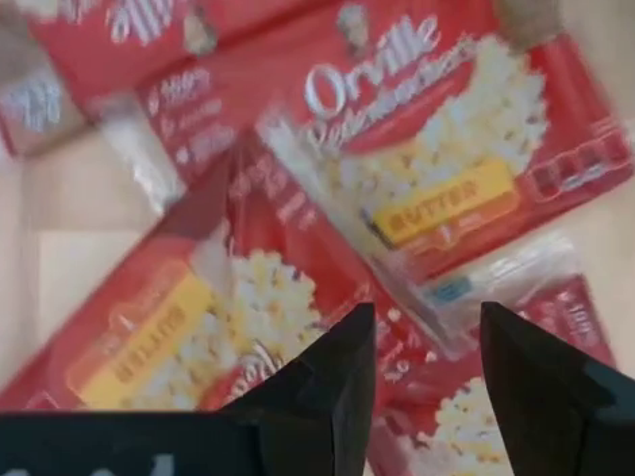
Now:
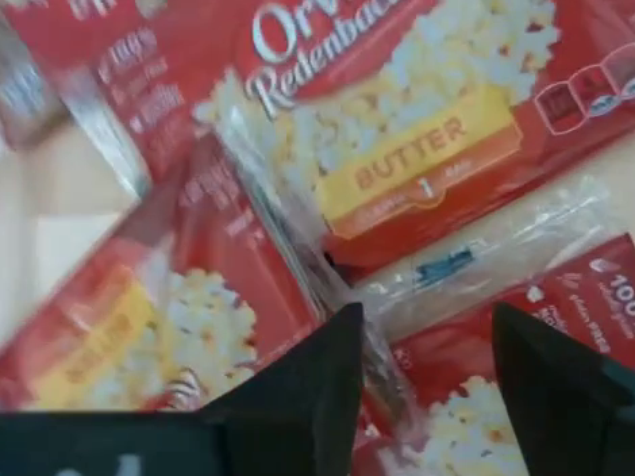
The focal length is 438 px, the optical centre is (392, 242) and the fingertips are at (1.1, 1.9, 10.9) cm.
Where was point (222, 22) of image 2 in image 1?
[277, 75]
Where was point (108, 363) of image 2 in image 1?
[162, 355]
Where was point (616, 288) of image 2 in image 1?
[574, 313]
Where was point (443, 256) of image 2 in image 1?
[451, 284]
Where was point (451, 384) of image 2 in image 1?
[456, 384]
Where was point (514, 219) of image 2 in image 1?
[505, 260]
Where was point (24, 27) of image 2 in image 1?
[51, 40]
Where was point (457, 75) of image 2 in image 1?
[474, 149]
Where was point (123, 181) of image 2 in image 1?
[153, 203]
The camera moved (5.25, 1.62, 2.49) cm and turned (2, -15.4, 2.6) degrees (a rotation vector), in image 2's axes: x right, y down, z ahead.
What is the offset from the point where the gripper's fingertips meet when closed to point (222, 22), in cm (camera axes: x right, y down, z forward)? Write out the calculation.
In image 1: (277, 75)
Lens distortion: small
Corrected for the turn = (277, 75) rotated by (-2, 15.4, -2.6) degrees = (391, 100)
Parallax in x = 391 - 222 = 169 px
Pixels from centre = 391 - 392 = -1 px
Depth = (focal length * move right - pixels from centre * move ahead) / parallax = (438 * 5.25 - (-1) * 2.49) / 169 = (2299.5 - (-2.49)) / 169 = 2301.99 / 169 = 13.6 cm
Right of the camera = (x - centre x) * depth / focal length = (222 - 392) * 13.6 / 438 = -5.3 cm
Down from the camera = (y - centre y) * depth / focal length = (22 - 242) * 13.6 / 438 = -6.8 cm
Offset = (right, down, depth) - fingertips = (-5.3, -6.8, 13.6) - (1.1, 1.9, 10.9) = (-6.4, -8.7, 2.7) cm
Is that point where the fingertips would close? no
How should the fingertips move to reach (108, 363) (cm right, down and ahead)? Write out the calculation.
In image 1: (162, 355)
Lens distortion: small
Corrected for the turn = (162, 355) rotated by (-2, 15.4, -2.6) degrees = (300, 367)
Parallax in x = 300 - 108 = 192 px
Pixels from centre = 300 - 392 = -92 px
Depth = (focal length * move right - pixels from centre * move ahead) / parallax = (438 * 5.25 - (-92) * 2.49) / 192 = (2299.5 - (-229.08)) / 192 = 2528.58 / 192 = 13.2 cm
Right of the camera ≈ -8.7 cm
Down from the camera ≈ 3.7 cm
Offset = (right, down, depth) - fingertips = (-8.7, 3.7, 13.2) - (1.1, 1.9, 10.9) = (-9.8, 1.8, 2.3) cm
Is that point where the fingertips would close? no
